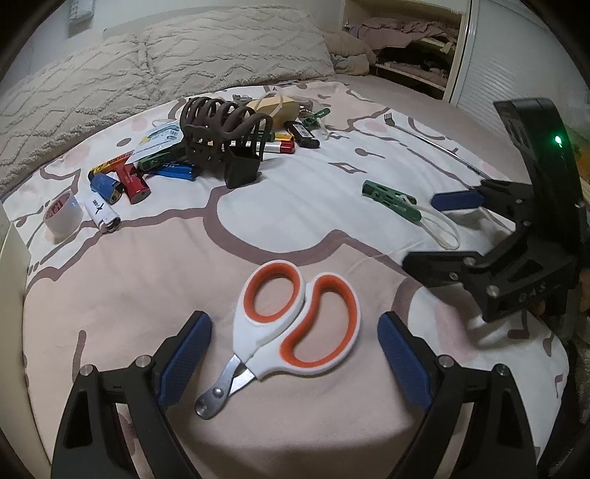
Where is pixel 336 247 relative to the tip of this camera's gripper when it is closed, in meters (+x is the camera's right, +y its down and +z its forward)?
(0.027, -0.038, 0.004)

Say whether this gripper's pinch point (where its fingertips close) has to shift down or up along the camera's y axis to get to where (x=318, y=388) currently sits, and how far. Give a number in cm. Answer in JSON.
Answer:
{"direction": "down", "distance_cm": 2.3}

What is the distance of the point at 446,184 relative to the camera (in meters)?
0.212

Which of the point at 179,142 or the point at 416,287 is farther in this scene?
the point at 179,142

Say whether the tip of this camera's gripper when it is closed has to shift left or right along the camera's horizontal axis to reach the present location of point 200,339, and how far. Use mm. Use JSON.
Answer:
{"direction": "left", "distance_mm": 40}

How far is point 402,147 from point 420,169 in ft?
0.199

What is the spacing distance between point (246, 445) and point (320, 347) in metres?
0.057

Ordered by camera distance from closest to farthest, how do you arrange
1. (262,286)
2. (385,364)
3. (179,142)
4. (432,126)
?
1. (385,364)
2. (262,286)
3. (179,142)
4. (432,126)

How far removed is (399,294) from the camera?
4.52 inches

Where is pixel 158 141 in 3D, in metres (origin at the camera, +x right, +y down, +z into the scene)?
(-0.144, -0.120, 0.190)

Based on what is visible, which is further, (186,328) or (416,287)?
(416,287)

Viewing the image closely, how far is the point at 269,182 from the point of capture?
174 millimetres

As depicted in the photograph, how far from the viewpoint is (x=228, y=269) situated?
0.398 feet

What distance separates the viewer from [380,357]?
93mm

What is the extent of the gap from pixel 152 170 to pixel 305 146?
0.546ft

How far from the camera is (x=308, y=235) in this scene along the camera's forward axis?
0.457ft

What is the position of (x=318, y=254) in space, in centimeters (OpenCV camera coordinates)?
(1.5, 0.1, 13.0)

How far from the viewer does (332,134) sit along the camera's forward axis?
26.7cm

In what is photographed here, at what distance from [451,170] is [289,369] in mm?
313

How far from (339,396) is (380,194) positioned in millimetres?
144

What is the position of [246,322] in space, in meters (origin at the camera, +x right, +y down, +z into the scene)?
(-0.021, 0.032, 0.101)

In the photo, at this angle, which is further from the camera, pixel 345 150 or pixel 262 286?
pixel 345 150

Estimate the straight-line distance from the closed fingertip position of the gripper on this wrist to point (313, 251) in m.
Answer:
0.038

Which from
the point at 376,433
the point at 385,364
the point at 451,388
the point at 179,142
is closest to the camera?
the point at 451,388

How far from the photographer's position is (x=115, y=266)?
11.7cm

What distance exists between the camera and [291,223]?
0.145 metres

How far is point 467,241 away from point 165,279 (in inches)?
9.02
